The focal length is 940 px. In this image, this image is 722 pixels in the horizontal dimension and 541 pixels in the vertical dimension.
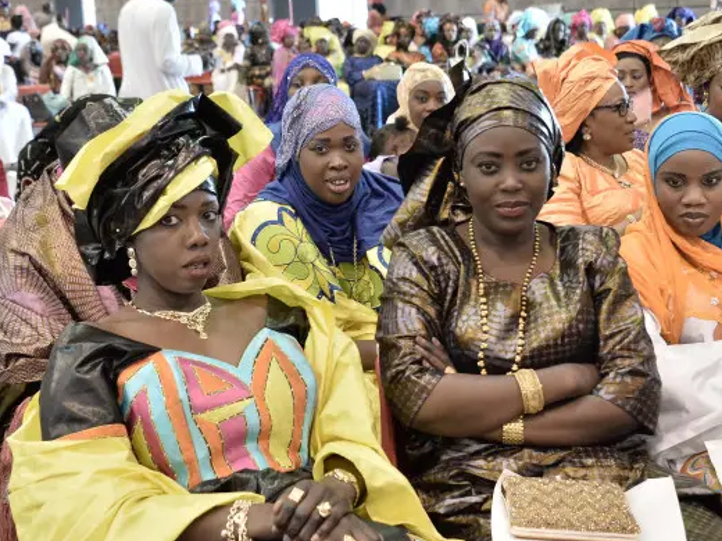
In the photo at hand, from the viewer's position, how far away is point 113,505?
5.36 ft

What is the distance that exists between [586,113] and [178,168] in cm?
179

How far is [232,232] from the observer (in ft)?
8.34

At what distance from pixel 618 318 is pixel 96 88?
8.38m

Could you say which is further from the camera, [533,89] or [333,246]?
[333,246]

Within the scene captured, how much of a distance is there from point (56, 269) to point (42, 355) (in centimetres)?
28

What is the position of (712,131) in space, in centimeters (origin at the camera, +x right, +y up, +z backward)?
(92, 37, -241)

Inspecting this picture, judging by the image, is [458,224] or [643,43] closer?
[458,224]

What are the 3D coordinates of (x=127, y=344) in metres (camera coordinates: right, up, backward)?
(-0.44, -0.14, -1.80)

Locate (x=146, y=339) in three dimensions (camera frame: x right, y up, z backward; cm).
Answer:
(-41, -13, -186)

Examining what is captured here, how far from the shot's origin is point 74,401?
171 centimetres

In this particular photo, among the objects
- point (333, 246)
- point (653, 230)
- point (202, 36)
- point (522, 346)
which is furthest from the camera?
point (202, 36)

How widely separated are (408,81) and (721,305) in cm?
268

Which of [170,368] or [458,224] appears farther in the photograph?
[458,224]

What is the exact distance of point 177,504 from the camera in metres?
1.66

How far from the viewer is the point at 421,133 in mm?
2310

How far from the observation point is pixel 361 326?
111 inches

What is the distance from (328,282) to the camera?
9.42 feet

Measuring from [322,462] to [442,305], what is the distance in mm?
445

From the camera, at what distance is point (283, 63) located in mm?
9046

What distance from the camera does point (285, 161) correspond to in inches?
124

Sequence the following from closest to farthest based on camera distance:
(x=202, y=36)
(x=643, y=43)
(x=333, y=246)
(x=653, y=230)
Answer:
(x=653, y=230) < (x=333, y=246) < (x=643, y=43) < (x=202, y=36)

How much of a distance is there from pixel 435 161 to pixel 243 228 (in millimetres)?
759
